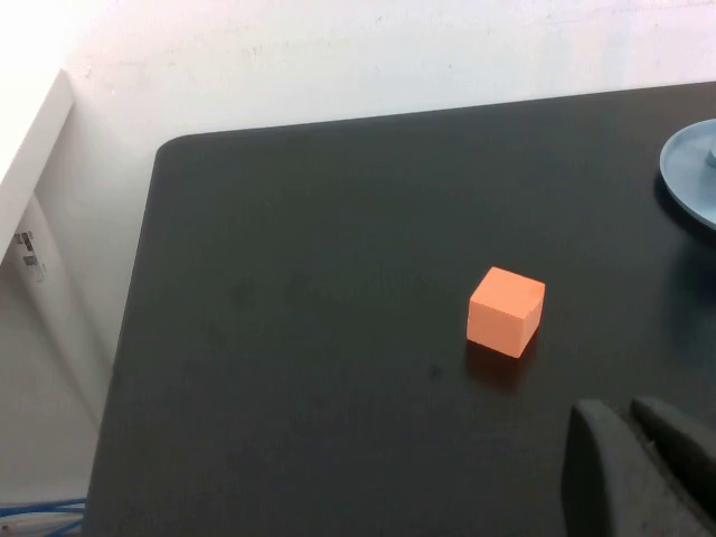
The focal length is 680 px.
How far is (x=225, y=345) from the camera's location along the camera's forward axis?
1.506 feet

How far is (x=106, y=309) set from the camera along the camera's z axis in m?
0.828

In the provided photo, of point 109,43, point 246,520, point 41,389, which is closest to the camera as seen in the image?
point 246,520

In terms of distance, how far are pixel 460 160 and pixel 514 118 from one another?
0.321 feet

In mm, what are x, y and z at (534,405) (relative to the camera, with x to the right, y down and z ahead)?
(104, 78, 408)

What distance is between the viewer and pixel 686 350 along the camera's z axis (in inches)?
17.04

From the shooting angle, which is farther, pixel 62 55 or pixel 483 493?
pixel 62 55

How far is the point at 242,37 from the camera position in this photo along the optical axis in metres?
0.635

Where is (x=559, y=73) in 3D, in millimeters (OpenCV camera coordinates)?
(202, -205, 696)

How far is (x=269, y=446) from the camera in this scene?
1.296ft

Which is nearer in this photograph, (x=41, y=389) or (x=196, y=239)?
(x=196, y=239)

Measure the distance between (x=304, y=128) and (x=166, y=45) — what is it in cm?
14.9

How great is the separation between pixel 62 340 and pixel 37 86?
267mm

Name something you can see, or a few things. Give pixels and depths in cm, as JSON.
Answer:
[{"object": "orange block", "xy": [506, 312], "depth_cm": 42.2}]

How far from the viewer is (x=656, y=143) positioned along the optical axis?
628 mm

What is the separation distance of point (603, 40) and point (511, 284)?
1.191 ft

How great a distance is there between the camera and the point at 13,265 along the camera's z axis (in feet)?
2.162

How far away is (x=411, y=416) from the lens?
0.406 metres
